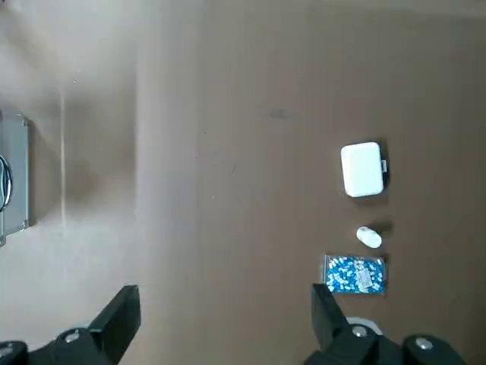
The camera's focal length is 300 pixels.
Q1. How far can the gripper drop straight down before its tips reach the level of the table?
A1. 19.2 inches

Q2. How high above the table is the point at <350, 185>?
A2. 1.0 inches

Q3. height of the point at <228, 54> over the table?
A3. 0.0 inches

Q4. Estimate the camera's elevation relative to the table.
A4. 25.1 inches

